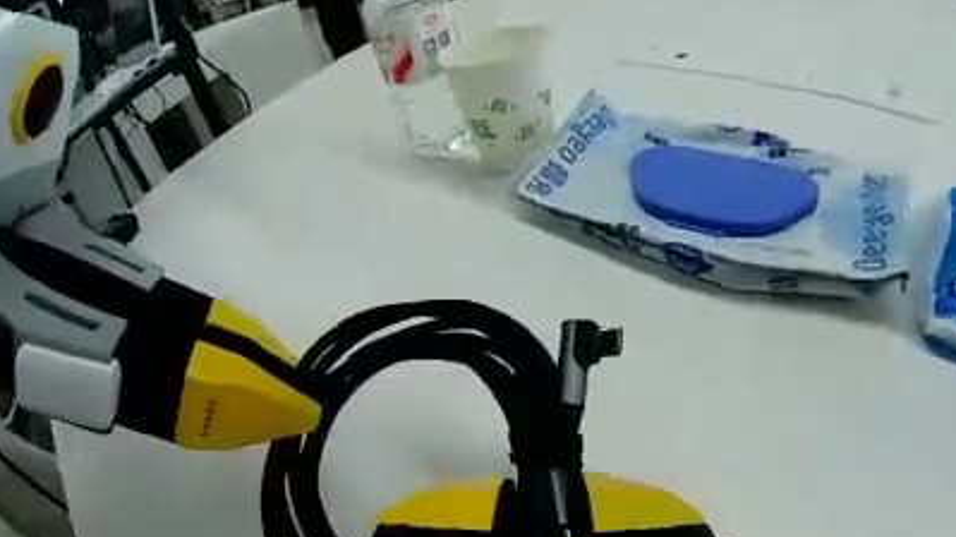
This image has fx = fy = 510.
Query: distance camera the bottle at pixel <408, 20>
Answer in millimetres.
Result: 325 millimetres or so.
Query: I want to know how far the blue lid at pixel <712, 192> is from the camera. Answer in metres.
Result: I'd estimate 0.279 metres.
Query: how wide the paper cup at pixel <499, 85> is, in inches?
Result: Somewhere near 2.4 inches.
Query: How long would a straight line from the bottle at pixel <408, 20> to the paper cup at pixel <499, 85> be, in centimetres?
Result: About 8.7 centimetres.
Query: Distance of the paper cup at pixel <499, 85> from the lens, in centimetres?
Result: 31.6 centimetres.
